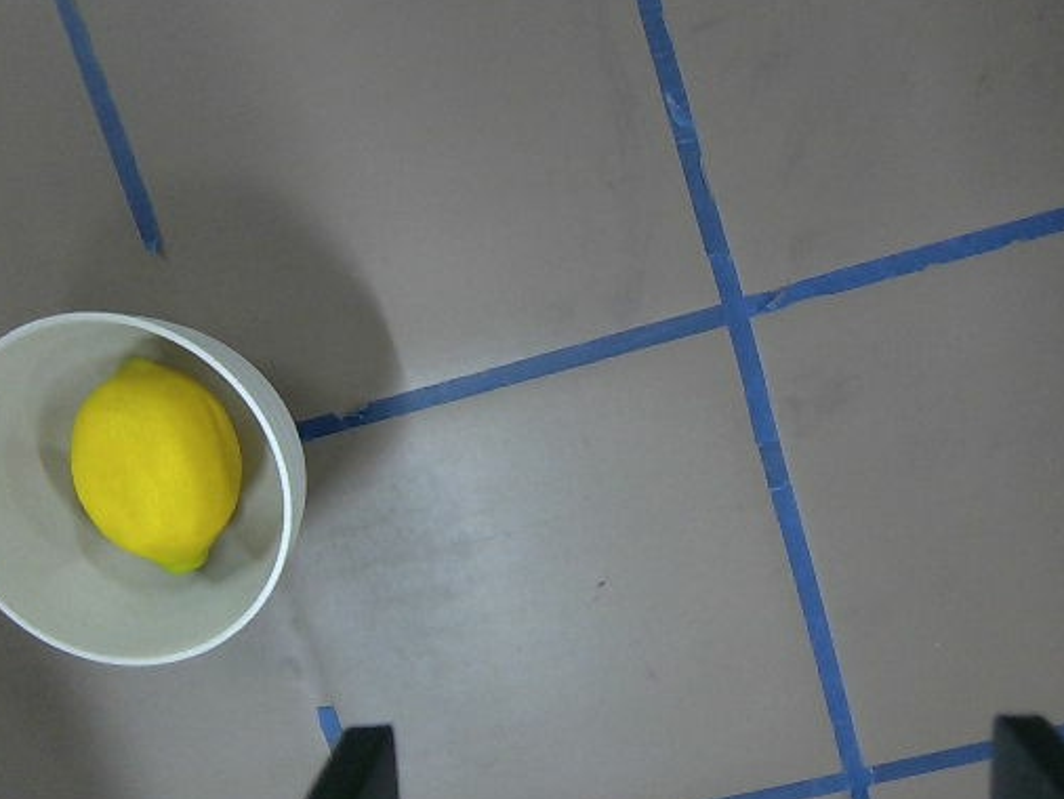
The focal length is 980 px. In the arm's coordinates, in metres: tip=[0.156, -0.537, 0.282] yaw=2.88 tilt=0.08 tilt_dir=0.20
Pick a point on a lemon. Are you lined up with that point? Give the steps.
Lemon: at (156, 459)
Where the gripper would land: (690, 424)
Error right in the image ≈ -0.219 m
Error up in the image ≈ -0.003 m
Image right, in the arm's axes = (cos(yaw), sin(yaw)) = (cos(2.88), sin(2.88)) = (-0.966, 0.259)
Image up, in the arm's axes = (-sin(yaw), cos(yaw)) = (-0.259, -0.966)
Move = error right × image right + error up × image up = -0.219 × (-0.966, 0.259) + (-0.003) × (-0.259, -0.966) = (0.212, -0.054) m
Goal = tip + move = (0.156, -0.537) + (0.212, -0.054) = (0.368, -0.591) m
Length of the move = √(0.212² + (-0.054)²) = 0.219 m
Lined up (within 0.02 m)? 0.219 ≥ 0.02, so no
